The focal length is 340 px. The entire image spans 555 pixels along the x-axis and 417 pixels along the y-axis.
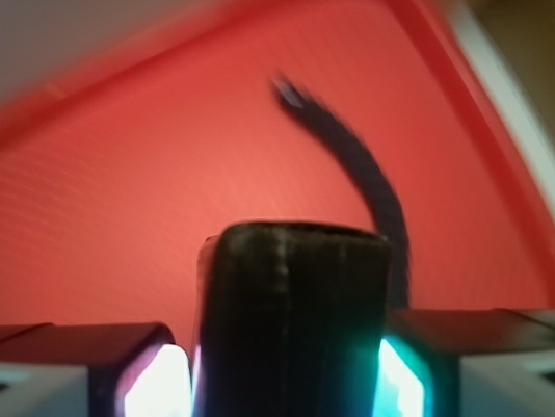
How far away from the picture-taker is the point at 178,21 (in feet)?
0.68

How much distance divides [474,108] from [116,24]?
229 mm

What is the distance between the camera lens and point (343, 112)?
21.0 centimetres

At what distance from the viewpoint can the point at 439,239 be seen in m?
0.21

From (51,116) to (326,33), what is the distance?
17.6 centimetres

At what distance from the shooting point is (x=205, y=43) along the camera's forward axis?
8.20 inches

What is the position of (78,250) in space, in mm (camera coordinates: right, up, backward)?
(-115, -24, -188)

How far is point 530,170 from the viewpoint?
0.22 m

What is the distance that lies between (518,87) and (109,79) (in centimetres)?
26.1

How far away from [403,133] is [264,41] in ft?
0.34

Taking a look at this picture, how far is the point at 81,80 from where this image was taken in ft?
0.65

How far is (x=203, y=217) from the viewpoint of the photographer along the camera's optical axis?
0.20 metres

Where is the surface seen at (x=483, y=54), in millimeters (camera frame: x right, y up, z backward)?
(136, 101, -223)

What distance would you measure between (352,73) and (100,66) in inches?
6.06

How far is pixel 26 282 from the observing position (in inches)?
7.23

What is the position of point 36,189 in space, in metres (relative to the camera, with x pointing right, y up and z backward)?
(-0.141, 0.011, -0.190)

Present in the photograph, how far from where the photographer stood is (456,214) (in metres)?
0.21

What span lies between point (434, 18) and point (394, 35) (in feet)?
0.11
